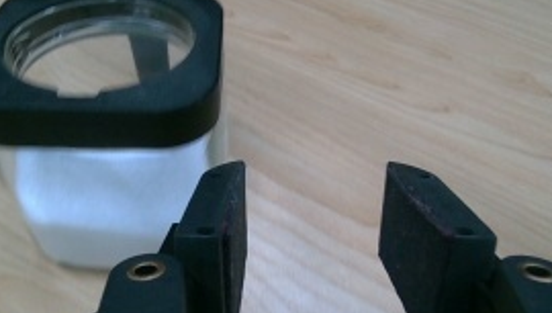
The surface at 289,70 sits 279 millimetres from the camera.
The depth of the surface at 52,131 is 117 millimetres.
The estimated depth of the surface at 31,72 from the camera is 147 millimetres.
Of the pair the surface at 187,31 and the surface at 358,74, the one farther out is the surface at 358,74.
